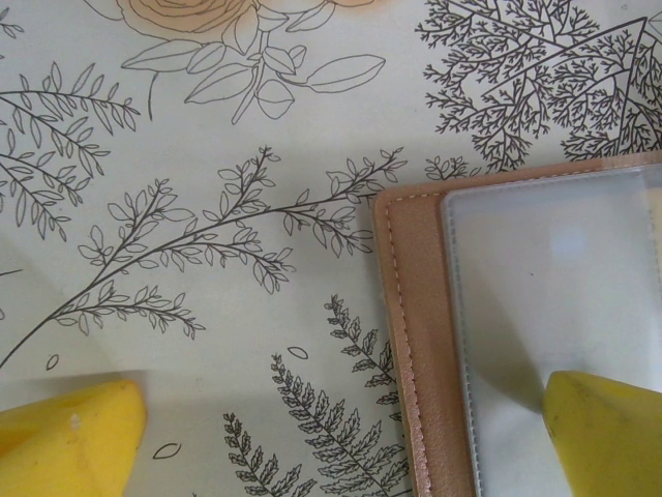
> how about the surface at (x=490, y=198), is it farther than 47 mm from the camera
yes
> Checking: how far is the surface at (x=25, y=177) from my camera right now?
Estimated at 96 mm.
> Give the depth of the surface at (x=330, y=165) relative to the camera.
I'd say 100 mm.
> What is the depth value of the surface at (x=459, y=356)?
About 99 mm.
